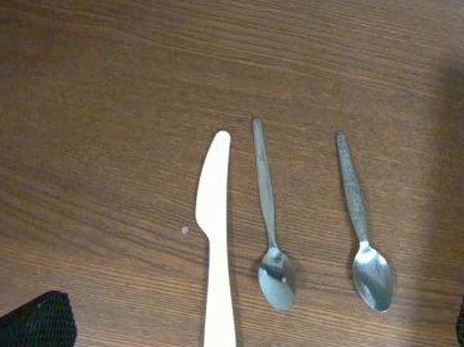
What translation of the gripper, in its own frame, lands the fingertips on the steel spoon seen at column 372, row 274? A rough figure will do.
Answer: 76 mm to the right; 128 mm down; 162 mm forward
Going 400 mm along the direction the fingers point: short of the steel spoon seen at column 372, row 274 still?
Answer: nope
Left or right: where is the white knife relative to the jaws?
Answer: left
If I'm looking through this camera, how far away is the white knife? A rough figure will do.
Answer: 304 mm
